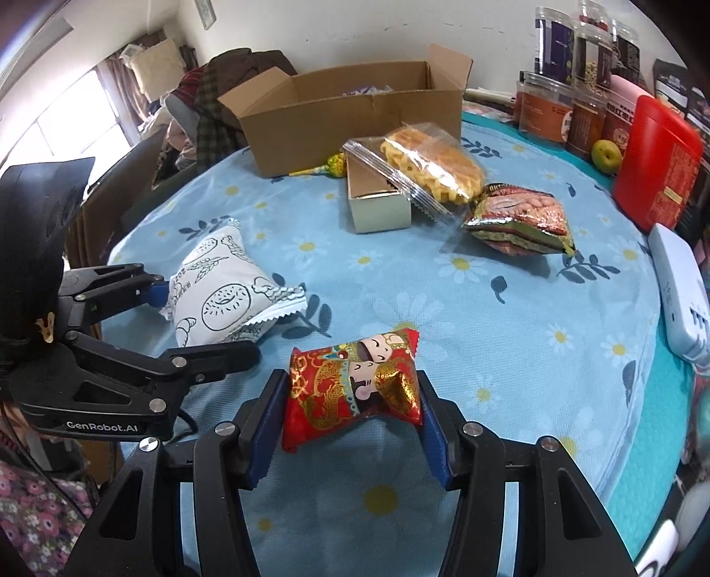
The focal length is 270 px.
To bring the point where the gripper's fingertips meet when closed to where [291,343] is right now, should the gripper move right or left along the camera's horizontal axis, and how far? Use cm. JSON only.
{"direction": "left", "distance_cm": 3.7}

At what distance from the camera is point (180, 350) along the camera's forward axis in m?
0.109

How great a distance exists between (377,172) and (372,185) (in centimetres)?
1.5

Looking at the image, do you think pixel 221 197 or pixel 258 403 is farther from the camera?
pixel 221 197

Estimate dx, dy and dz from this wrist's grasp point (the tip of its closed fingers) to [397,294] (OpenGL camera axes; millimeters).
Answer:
(28, 42, -40)

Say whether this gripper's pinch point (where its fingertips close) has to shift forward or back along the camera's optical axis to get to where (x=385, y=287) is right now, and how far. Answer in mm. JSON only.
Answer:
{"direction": "forward", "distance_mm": 45}

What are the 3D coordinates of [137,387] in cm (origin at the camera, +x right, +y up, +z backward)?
(-9.1, -3.6, -8.6)

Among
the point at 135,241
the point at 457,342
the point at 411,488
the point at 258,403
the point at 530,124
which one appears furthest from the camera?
the point at 530,124

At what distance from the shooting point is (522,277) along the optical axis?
0.159 metres

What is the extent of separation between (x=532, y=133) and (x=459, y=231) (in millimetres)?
277

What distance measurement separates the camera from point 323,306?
0.570ft

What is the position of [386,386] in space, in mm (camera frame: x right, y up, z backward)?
(13, -30, -94)

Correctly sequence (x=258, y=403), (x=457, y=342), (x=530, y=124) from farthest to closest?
1. (x=530, y=124)
2. (x=457, y=342)
3. (x=258, y=403)

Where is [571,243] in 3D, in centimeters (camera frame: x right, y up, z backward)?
(14.2, 3.9, -12.9)

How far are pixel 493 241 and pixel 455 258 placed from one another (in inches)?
1.21

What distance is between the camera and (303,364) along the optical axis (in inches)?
4.14

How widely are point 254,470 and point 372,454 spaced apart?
0.240 feet

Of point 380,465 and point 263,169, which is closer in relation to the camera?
point 380,465

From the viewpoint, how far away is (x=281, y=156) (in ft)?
0.884

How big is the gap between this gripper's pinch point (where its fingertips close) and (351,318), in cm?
4.6

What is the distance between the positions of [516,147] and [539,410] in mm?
331

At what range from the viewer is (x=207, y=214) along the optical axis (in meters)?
0.270

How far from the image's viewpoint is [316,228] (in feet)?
0.723

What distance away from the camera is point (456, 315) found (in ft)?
0.503

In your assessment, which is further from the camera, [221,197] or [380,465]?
[221,197]

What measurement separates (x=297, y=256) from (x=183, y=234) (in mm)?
161

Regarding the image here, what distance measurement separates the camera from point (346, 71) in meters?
0.339
